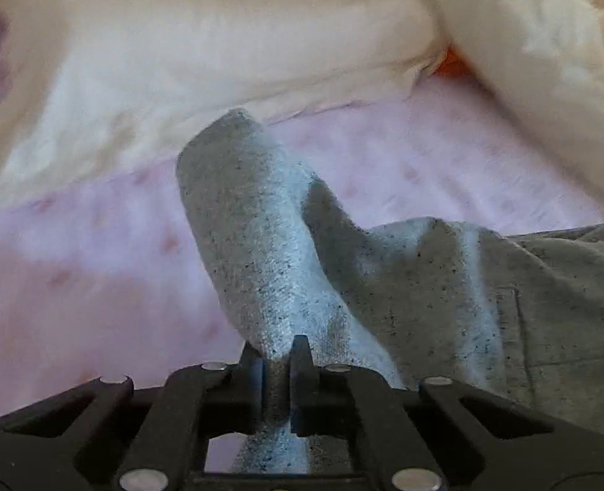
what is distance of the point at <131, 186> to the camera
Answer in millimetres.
343 millimetres
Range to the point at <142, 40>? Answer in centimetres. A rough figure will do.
38 centimetres
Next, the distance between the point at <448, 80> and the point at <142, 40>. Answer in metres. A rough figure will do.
0.43 metres
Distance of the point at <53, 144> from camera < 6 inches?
no
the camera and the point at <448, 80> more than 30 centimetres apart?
yes
